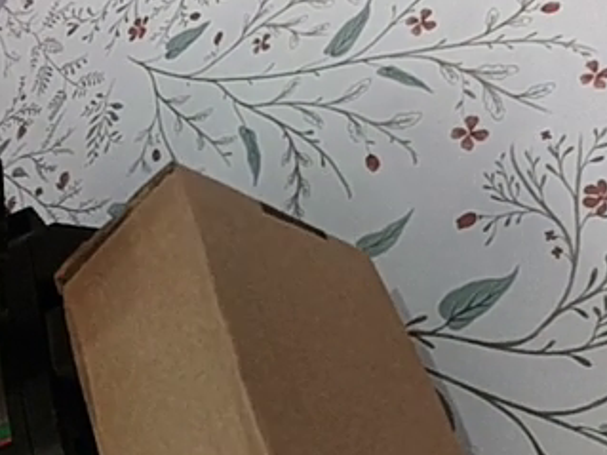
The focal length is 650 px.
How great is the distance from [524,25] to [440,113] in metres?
0.051

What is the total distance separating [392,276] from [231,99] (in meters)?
0.133

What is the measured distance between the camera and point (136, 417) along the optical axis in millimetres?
134

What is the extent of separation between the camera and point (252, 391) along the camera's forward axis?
0.119 m

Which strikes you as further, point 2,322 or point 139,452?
point 2,322

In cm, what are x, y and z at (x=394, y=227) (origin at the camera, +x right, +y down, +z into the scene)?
(3.5, 0.0, 24.9)

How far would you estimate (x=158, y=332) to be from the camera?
0.448ft

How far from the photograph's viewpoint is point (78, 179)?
371mm

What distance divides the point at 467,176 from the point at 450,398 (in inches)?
3.28

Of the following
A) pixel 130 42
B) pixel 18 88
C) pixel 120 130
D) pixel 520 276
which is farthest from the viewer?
pixel 18 88

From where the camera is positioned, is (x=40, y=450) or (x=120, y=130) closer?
(x=40, y=450)

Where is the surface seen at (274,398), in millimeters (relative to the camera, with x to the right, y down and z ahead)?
(-6, 33, 123)

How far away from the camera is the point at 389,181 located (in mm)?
257

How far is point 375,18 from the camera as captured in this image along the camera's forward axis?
0.288 meters

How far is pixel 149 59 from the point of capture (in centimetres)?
37.0

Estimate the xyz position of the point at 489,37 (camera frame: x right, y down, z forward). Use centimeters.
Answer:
(7.6, -8.0, 25.4)

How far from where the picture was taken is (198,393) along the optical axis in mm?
125

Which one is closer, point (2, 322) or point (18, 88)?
point (2, 322)

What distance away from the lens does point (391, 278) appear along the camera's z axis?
0.799 feet

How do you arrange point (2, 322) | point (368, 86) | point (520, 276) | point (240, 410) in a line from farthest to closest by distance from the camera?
point (368, 86)
point (520, 276)
point (2, 322)
point (240, 410)

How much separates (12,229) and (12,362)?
0.047 metres

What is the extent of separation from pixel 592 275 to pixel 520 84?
0.082 m

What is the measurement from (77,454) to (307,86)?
0.198 m
